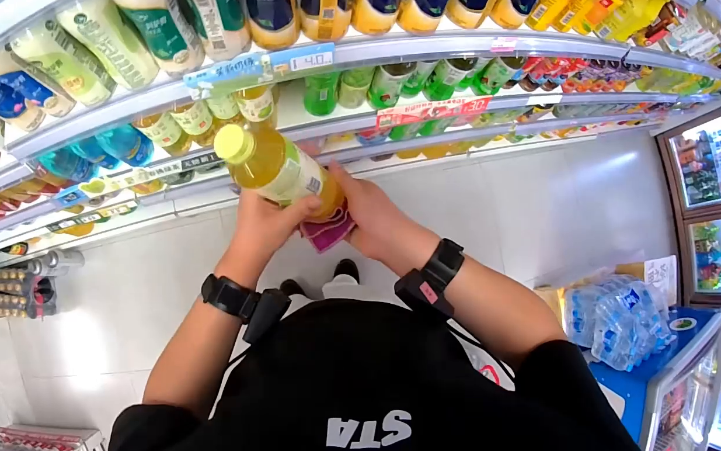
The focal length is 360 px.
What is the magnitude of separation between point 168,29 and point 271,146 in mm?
181

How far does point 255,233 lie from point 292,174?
0.094m

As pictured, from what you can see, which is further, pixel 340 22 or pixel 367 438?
pixel 340 22

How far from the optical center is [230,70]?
401 millimetres

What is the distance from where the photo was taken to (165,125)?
1.660 ft

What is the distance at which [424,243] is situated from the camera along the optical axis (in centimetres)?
40.4

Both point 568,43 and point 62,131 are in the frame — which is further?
point 568,43

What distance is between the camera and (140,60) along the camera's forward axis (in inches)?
13.14

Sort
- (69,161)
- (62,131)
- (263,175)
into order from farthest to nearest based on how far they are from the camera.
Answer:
1. (69,161)
2. (62,131)
3. (263,175)

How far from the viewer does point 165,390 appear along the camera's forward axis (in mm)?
324

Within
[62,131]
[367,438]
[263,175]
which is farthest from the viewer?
[62,131]

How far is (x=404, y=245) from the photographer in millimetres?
401

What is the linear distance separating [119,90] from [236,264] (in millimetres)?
286

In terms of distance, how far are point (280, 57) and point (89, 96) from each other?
0.833ft

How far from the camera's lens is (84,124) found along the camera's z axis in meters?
0.403

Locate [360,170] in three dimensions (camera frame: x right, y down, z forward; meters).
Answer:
(0.002, -0.210, 1.360)

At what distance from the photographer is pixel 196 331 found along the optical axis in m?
0.352

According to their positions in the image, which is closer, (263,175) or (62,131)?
(263,175)

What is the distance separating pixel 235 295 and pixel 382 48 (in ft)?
1.220

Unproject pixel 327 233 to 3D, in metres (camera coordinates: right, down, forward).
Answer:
(-0.041, 0.010, 0.448)

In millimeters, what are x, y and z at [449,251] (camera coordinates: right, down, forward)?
(102, 29, 400)

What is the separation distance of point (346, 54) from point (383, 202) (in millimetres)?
205

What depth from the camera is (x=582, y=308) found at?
1.230 m
